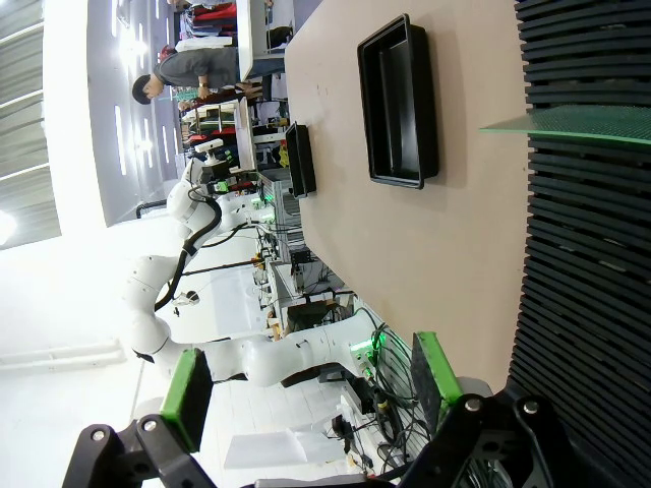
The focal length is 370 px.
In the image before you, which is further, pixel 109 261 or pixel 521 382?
pixel 109 261

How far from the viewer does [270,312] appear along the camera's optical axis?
2.685 metres

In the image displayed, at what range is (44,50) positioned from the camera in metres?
2.810

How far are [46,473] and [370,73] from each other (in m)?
4.204

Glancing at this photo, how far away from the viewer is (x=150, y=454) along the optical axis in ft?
0.263

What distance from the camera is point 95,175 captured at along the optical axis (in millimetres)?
3525

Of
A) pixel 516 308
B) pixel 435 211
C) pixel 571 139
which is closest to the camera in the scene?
pixel 571 139

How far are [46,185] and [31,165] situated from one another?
32.8cm

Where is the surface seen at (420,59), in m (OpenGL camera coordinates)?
(0.096, 0.199, -0.339)

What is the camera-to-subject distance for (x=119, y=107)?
14.535 ft

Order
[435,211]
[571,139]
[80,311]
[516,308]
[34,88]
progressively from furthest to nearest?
1. [80,311]
2. [34,88]
3. [435,211]
4. [516,308]
5. [571,139]

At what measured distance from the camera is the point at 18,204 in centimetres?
326.7

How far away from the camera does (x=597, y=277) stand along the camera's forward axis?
0.190m

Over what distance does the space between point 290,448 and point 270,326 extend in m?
1.548

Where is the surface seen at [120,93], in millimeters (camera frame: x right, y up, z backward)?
(-3038, 2324, -4468)

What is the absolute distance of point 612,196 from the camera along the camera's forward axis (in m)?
0.171

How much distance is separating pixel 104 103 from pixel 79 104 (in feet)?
2.070

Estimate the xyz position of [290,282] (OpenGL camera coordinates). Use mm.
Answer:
(-330, -271, -3240)

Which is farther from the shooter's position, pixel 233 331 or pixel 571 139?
pixel 233 331

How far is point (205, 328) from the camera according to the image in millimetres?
2832

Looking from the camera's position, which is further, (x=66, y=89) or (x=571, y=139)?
(x=66, y=89)

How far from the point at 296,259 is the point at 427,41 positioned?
8.404 ft

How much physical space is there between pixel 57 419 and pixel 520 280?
4.669m
